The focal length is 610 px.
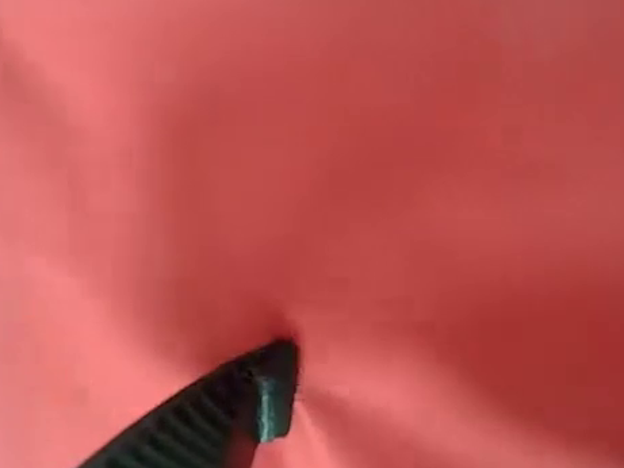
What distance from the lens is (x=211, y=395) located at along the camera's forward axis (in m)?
0.108

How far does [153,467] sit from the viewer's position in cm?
9.1

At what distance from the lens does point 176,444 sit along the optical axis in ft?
0.315

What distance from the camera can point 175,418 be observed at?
0.101 m

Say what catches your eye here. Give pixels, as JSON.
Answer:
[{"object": "red shirt", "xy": [414, 134]}]
